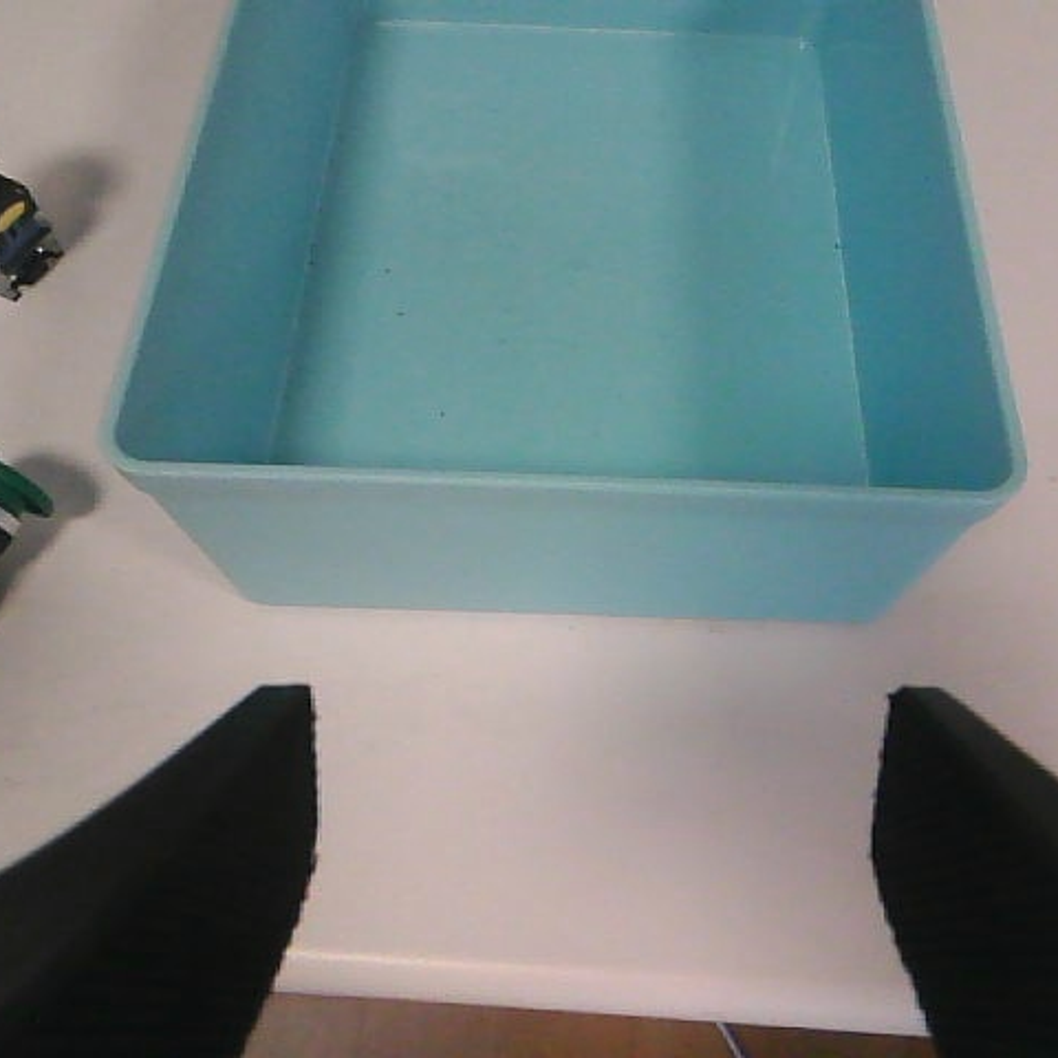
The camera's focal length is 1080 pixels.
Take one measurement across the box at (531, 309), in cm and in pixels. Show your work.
Real span ≈ 23.3 cm
Endpoints: (144, 309), (990, 309)
Span in pixels = 990 − 144 = 846 px
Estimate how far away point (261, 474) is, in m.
0.270
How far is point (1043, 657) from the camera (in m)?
0.366
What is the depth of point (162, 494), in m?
0.280
